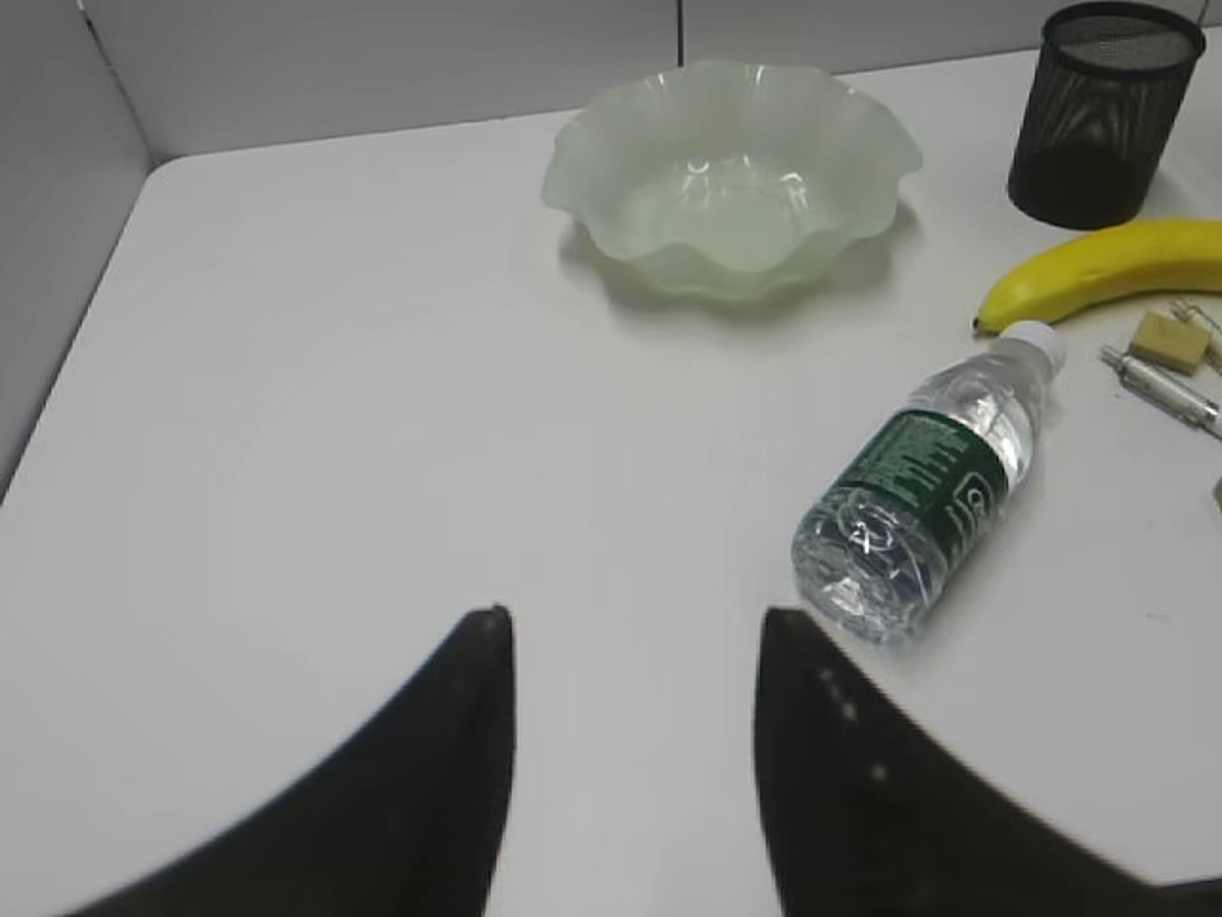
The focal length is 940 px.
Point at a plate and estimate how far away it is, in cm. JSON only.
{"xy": [736, 172], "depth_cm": 62.0}
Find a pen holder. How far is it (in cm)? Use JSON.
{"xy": [1098, 106], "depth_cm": 50.6}
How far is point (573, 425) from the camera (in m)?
0.484
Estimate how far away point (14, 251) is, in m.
0.522
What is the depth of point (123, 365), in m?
0.543
